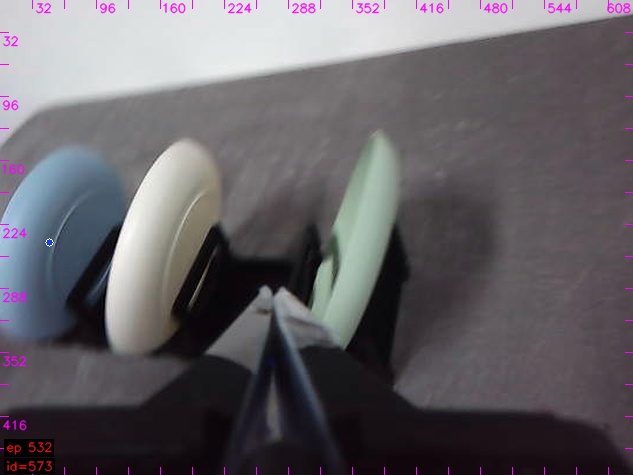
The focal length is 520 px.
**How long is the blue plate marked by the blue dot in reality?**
~0.184 meters

